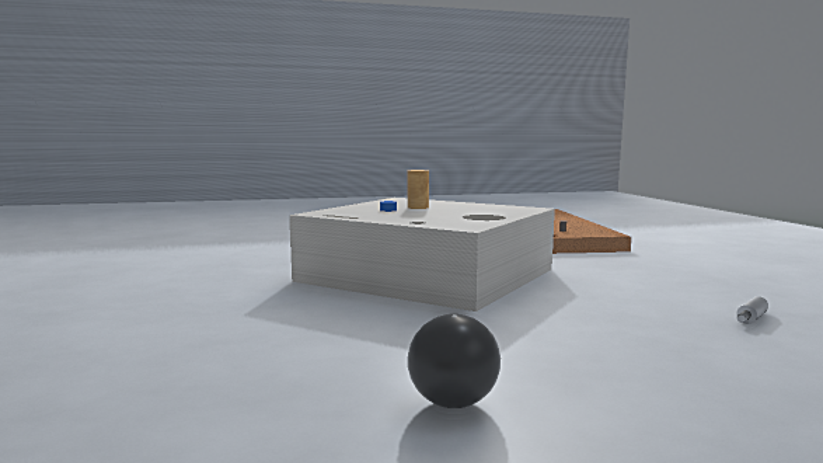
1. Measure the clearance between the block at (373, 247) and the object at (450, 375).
11.9 centimeters
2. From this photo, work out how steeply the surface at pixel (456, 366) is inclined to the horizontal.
76 deg
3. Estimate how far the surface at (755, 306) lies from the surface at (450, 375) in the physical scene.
22.9 centimeters
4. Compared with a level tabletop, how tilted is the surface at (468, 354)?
63 deg
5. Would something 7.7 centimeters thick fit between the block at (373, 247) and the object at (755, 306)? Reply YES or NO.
YES
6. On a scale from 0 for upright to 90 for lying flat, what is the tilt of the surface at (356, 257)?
0 deg
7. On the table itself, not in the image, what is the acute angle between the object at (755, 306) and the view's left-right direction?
48 deg
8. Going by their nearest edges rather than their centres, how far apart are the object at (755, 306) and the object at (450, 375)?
18.2 centimeters
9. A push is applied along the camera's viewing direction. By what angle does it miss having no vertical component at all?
9 deg
